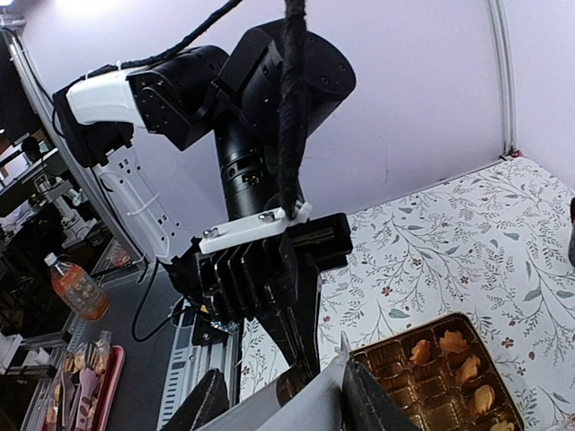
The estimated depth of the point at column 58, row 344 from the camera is 61 cm.
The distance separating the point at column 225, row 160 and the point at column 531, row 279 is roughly 46 cm.
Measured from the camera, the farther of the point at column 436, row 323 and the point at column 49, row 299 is the point at column 49, row 299.
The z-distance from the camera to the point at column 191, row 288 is 49 cm.
